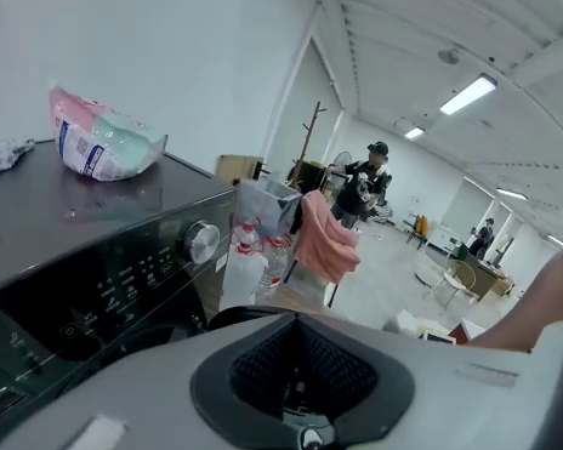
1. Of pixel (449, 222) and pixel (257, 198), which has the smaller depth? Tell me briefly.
Should be pixel (257, 198).
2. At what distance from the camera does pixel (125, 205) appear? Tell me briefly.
Its depth is about 6.8 inches.
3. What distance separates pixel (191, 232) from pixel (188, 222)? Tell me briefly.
Somewhere around 0.5 inches.
